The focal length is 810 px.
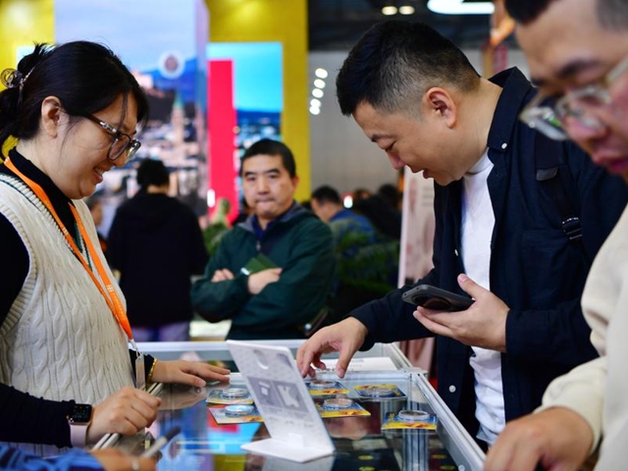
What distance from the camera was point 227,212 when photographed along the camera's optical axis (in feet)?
28.9

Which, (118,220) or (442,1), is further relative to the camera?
(442,1)

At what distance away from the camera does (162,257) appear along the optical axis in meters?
5.41

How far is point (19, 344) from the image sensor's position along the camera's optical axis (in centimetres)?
183

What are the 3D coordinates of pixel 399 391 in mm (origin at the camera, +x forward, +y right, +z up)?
(1935, 205, -371)

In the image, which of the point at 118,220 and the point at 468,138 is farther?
the point at 118,220

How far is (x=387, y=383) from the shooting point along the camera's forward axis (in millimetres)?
2029

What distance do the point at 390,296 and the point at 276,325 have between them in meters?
1.51

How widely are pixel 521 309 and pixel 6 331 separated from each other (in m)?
1.18

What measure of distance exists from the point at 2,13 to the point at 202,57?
342 cm

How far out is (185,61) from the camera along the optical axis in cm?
893

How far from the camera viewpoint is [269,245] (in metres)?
3.97

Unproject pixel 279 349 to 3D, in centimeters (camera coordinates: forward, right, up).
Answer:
(147, -6, -21)

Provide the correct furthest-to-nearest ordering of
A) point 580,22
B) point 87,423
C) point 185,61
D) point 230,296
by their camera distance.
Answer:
point 185,61, point 230,296, point 87,423, point 580,22

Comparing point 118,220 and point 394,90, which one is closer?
point 394,90

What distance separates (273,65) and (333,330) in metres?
11.0

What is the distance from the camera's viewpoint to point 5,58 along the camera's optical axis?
11.1 metres

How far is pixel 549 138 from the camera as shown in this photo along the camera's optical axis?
74.8 inches

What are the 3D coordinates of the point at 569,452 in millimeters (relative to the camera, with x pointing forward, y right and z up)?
(1136, 357, -304)

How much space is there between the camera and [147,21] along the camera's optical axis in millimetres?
8764

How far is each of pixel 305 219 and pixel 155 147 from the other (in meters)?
5.51

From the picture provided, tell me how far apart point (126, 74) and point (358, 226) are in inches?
145

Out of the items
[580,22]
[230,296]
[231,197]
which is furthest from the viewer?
[231,197]
